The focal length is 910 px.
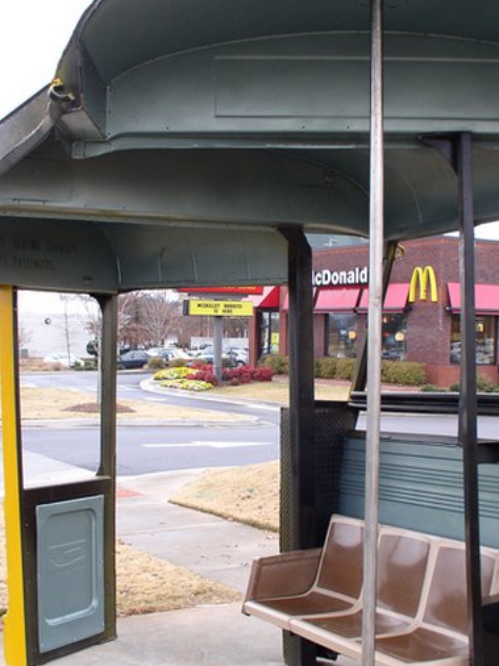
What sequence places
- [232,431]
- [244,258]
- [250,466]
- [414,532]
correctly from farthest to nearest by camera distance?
[232,431] → [250,466] → [244,258] → [414,532]

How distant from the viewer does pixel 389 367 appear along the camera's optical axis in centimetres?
2924

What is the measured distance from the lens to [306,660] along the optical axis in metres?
4.78

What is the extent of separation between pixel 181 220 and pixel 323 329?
28.7 metres

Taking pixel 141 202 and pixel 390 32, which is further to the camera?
pixel 141 202

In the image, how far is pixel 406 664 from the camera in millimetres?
3455

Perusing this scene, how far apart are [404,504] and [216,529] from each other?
16.3 ft

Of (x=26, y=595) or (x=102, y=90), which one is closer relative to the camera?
(x=102, y=90)

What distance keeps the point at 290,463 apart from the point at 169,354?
171 feet

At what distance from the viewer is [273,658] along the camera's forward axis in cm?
504

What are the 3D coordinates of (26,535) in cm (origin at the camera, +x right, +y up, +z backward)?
(-118, -108, -492)

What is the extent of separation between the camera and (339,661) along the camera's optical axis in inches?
197

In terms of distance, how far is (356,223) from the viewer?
5199 millimetres

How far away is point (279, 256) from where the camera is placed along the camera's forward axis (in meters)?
6.09

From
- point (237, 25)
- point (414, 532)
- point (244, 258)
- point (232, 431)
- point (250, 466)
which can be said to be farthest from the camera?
point (232, 431)

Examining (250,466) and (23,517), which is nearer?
(23,517)

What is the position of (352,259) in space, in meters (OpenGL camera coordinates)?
(3.61, 2.56, -31.91)

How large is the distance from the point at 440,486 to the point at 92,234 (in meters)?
2.59

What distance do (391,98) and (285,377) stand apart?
3285cm

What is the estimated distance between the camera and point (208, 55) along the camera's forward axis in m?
3.72

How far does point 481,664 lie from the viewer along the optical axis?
351 cm

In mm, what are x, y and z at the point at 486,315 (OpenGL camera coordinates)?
(7902, 594, -30067)

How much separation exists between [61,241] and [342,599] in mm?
2582
